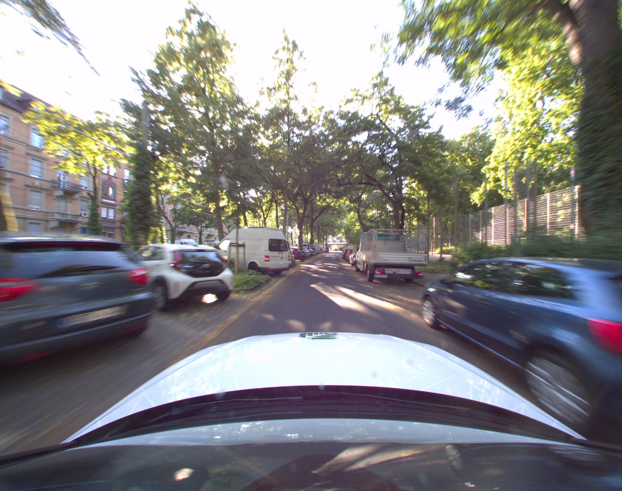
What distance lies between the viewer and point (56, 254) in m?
2.84

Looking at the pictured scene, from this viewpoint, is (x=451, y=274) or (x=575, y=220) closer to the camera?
(x=451, y=274)

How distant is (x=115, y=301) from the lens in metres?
3.18

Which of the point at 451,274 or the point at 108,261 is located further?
the point at 451,274

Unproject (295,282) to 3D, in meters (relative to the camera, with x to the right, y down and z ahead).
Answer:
(-0.84, 1.64, 10.07)

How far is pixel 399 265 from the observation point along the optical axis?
30.4 feet

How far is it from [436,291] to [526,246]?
4.85 metres

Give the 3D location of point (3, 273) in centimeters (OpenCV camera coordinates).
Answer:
(-342, 32, 255)

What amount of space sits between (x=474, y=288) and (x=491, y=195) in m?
35.3

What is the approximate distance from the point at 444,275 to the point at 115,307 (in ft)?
16.4

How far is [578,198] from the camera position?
22.3 feet

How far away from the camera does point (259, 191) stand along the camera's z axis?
9.74 m

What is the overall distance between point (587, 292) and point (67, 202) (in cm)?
4499

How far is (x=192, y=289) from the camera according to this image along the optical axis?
5389 millimetres

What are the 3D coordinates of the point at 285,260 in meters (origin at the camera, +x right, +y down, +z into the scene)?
(-1.56, 0.84, 12.17)

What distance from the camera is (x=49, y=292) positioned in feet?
8.79

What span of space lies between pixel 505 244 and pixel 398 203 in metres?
11.5

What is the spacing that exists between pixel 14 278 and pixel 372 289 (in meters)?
8.03

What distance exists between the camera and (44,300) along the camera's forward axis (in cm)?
263

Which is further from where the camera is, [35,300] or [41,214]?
[41,214]

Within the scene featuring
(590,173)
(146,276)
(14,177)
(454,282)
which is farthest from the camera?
(14,177)

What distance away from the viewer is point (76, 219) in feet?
100

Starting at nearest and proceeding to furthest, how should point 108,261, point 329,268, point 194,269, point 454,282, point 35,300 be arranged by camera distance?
1. point 35,300
2. point 108,261
3. point 454,282
4. point 194,269
5. point 329,268
